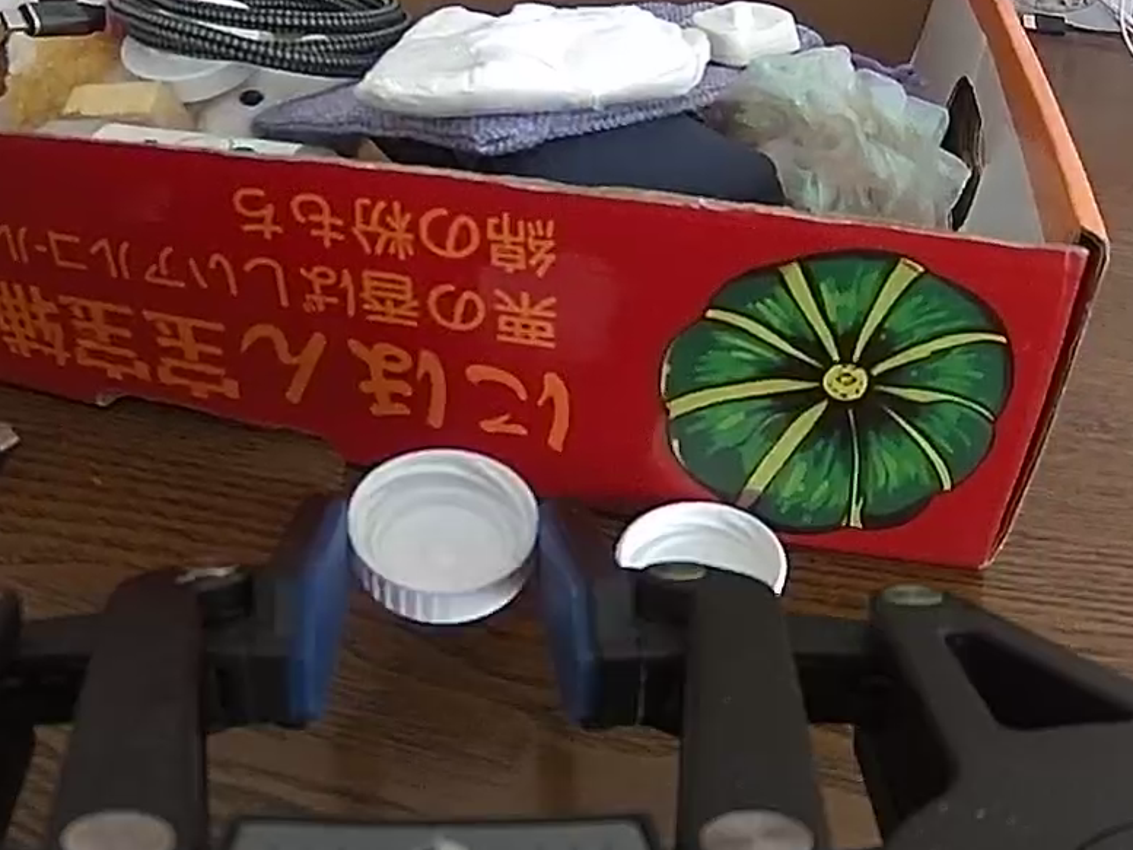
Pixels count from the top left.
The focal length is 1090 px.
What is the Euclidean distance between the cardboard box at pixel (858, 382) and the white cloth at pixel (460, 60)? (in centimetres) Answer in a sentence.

The vector from the cardboard box at pixel (858, 382) to the white cloth at pixel (460, 60) has a length of 10.3 cm.

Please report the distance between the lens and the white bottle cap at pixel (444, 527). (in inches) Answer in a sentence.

Looking through the camera, the white bottle cap at pixel (444, 527) is about 5.6 in away.

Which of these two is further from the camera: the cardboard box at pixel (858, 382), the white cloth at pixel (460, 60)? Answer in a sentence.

Of the cardboard box at pixel (858, 382) and the white cloth at pixel (460, 60), the one farther from the camera is the white cloth.

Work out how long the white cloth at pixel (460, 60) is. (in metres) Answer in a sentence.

The estimated length of the white cloth at pixel (460, 60) is 0.073 m.

